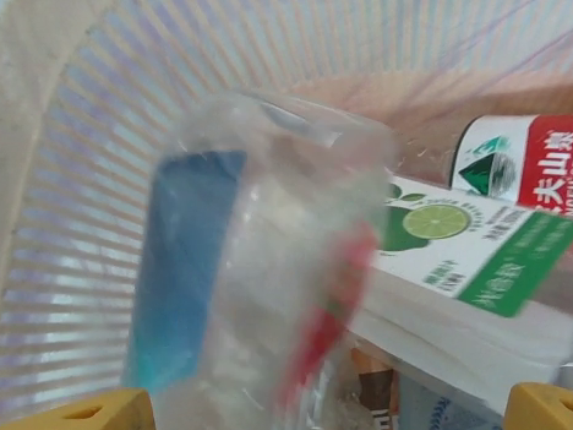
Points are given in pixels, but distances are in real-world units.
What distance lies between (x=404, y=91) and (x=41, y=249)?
156mm

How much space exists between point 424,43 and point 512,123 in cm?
4.8

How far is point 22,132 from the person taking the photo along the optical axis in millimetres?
121

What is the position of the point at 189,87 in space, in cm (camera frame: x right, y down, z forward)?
(-3.3, -4.4, 17.1)

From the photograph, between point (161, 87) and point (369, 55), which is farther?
point (369, 55)

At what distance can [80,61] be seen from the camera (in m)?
0.13

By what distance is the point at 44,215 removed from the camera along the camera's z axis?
0.13 meters

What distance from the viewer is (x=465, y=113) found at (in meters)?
0.21

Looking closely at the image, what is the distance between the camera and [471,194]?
18.3 cm

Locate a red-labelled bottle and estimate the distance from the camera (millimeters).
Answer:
[569, 169], 164 millimeters

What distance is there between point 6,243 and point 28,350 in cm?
2.8

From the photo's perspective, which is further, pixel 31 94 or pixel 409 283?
pixel 409 283

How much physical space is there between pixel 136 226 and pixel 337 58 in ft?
0.32

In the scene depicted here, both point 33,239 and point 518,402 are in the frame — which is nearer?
point 518,402

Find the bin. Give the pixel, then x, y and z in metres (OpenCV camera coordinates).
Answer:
(116, 120), at (-0.050, -0.028, 0.147)

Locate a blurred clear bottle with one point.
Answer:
[245,304]

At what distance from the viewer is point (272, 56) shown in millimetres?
182

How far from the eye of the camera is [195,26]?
0.511 feet

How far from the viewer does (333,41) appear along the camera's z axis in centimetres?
18.0

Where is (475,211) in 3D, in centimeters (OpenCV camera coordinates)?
(6.9, -0.1, 17.1)
